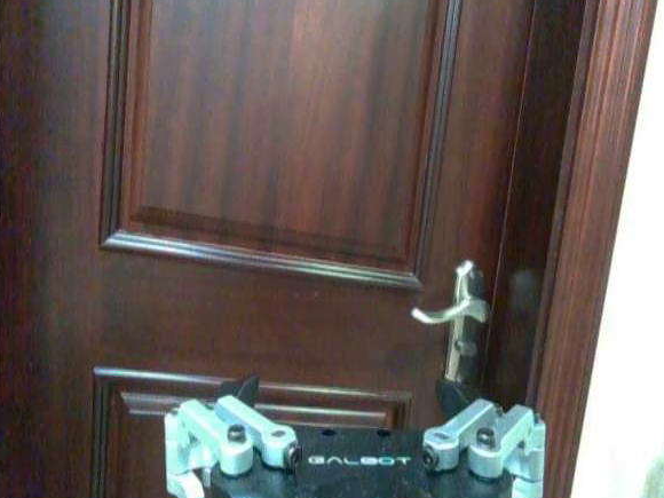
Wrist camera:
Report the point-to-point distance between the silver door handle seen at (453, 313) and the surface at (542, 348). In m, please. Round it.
About 0.11 meters.
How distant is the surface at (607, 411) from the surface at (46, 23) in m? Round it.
About 0.82 meters.
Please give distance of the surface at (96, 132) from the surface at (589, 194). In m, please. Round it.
About 0.62 meters.
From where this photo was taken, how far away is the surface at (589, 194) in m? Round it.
About 0.47 meters.
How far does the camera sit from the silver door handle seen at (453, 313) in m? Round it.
About 0.53 meters.
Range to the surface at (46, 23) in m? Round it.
About 0.45 meters.
